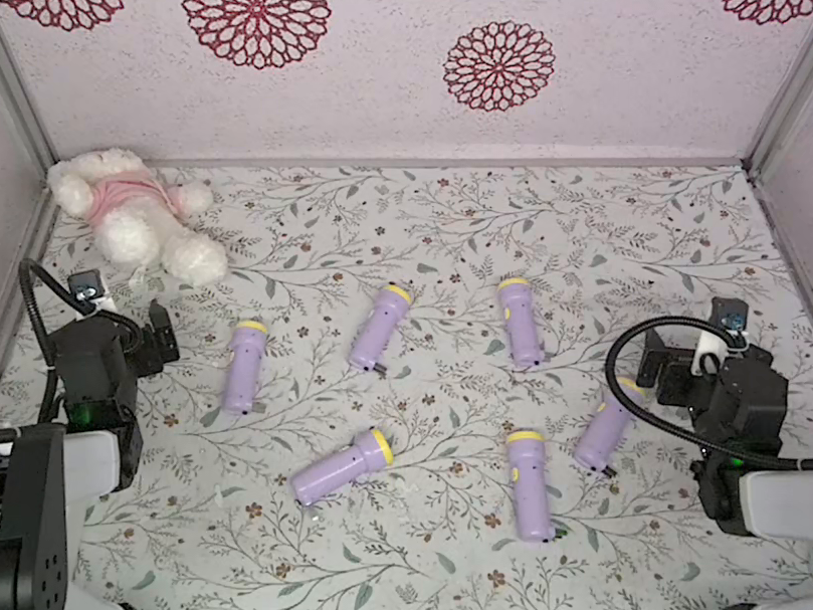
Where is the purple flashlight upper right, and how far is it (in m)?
(516, 295), 1.045 m
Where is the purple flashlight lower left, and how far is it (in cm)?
(376, 451), 88.6 cm
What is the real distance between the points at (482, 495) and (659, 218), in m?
0.543
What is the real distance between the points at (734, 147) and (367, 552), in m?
0.907
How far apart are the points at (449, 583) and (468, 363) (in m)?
0.278
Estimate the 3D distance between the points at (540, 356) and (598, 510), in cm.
20.0
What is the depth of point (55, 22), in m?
1.073
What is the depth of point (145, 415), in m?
0.953
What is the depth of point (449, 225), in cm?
116.1
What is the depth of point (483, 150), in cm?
126.5
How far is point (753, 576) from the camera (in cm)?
83.1
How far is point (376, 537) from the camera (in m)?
0.858
